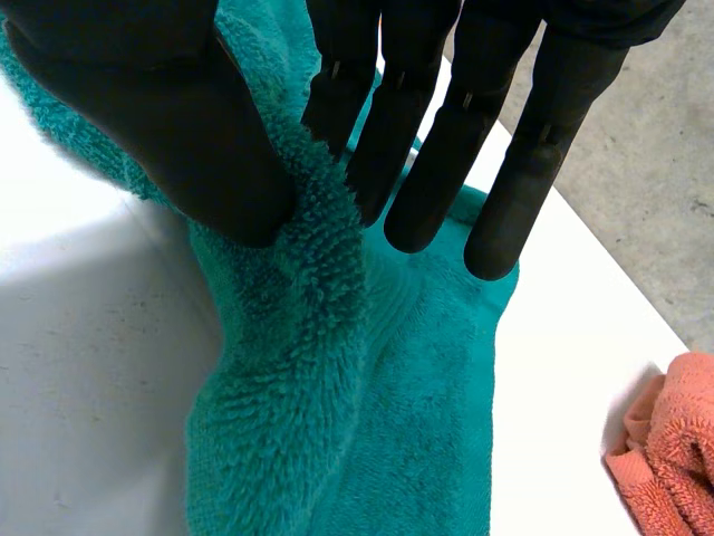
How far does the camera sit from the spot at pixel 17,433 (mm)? 95
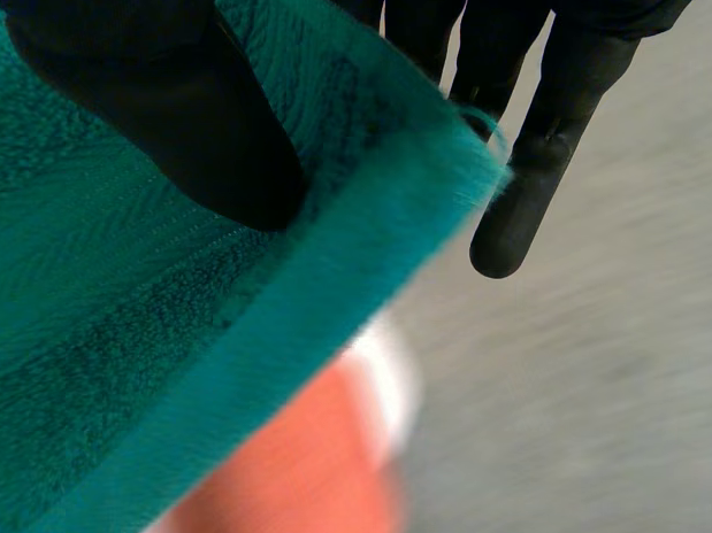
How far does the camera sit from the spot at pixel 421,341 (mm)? 636
